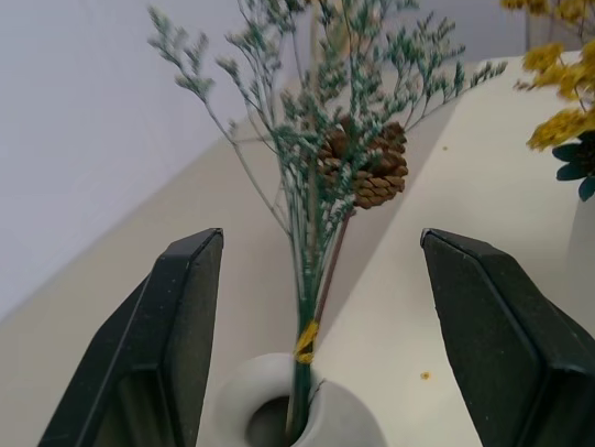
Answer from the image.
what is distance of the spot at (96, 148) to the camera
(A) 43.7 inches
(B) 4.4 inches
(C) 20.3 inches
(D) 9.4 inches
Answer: C
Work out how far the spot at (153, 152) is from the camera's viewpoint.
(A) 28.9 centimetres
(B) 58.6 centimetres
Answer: B
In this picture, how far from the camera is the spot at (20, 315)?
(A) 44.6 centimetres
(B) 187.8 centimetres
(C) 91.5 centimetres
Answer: A
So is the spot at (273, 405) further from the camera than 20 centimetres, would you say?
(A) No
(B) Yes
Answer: A
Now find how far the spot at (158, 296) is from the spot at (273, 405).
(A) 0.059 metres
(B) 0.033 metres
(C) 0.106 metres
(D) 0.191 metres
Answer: C
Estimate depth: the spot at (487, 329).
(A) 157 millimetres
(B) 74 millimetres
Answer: B
